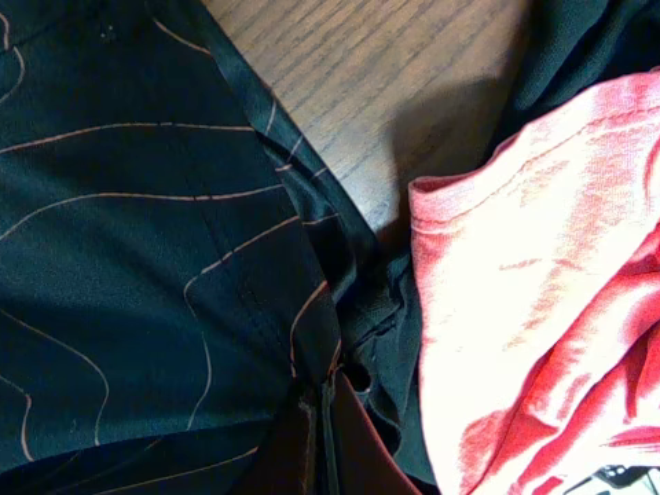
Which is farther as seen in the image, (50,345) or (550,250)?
(550,250)

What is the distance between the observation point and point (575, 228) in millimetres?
176

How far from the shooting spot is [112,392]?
15.3cm

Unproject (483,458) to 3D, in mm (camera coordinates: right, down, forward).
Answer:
(77, 107, 227)

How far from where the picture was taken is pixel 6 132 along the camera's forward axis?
12.2cm

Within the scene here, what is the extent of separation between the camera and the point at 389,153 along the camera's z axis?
161 millimetres

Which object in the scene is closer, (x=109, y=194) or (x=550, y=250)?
(x=109, y=194)

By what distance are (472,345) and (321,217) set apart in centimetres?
9.1

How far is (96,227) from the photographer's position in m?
0.14

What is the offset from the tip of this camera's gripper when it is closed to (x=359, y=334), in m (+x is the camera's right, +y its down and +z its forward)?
(0.014, -0.002, 0.074)

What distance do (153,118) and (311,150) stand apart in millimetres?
51

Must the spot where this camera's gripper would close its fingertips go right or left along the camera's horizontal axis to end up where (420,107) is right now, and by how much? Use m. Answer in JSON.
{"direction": "right", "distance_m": 0.034}

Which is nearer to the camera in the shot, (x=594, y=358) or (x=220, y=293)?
(x=220, y=293)

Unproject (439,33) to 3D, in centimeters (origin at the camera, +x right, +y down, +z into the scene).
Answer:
(3.6, -7.0, 14.7)

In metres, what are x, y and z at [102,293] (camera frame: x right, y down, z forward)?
(-0.075, 0.015, 0.143)

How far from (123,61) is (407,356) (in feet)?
0.49

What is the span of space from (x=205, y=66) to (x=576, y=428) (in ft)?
0.83

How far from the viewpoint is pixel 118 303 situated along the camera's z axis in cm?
14.6

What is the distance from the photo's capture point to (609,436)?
25.7cm

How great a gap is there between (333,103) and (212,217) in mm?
55

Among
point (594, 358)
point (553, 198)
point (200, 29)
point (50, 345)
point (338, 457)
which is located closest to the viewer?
point (338, 457)

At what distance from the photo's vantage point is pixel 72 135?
0.13 meters

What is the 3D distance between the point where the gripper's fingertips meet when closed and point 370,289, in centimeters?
7.9

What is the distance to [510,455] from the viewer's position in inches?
8.91

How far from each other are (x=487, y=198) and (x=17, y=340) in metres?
0.16

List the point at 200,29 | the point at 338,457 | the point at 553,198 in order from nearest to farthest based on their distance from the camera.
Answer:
the point at 338,457 → the point at 200,29 → the point at 553,198

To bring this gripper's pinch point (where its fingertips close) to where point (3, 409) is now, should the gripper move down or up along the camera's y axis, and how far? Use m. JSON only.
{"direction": "down", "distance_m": 0.019}
